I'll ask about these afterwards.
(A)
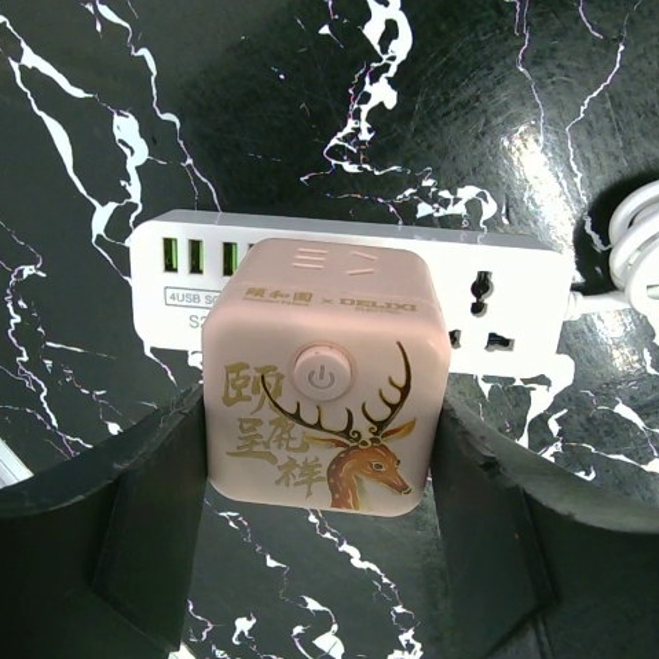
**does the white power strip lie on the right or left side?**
right

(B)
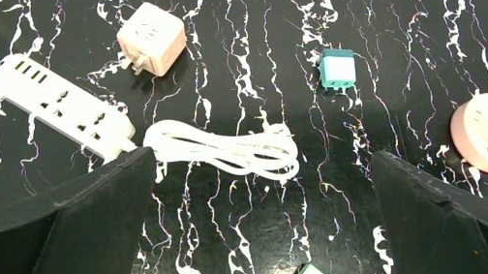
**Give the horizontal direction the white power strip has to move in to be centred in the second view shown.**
right

